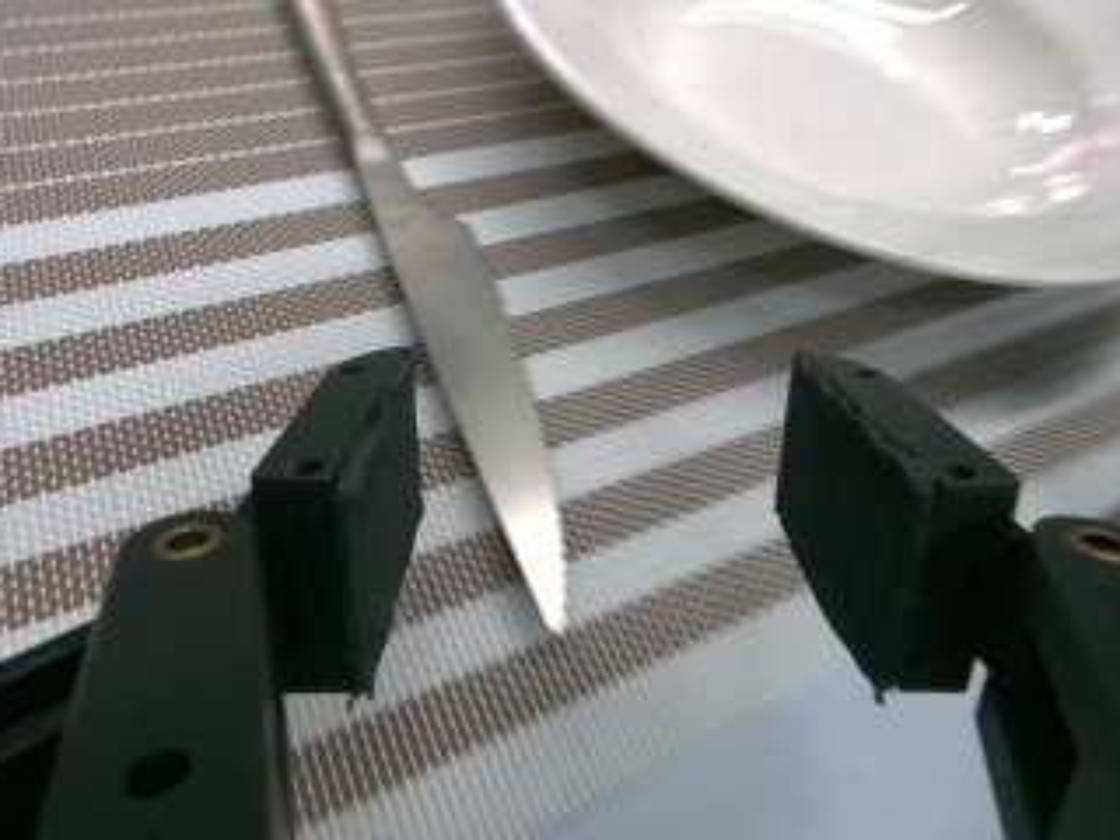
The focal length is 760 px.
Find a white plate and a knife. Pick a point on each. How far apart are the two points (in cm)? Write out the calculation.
White plate: at (992, 138), depth ≈ 22.7 cm
Knife: at (432, 250), depth ≈ 17.4 cm
Offset across the image ≈ 16.6 cm
Depth offset = 22.7 - 17.4 = 5.3 cm
Distance = √(offset across the image² + depth offset²) = √(16.6² + 5.3²) = 17.4 cm
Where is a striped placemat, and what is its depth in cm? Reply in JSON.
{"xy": [162, 278], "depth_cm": 16.0}
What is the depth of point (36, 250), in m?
0.159
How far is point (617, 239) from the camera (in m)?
0.188
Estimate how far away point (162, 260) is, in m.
0.162
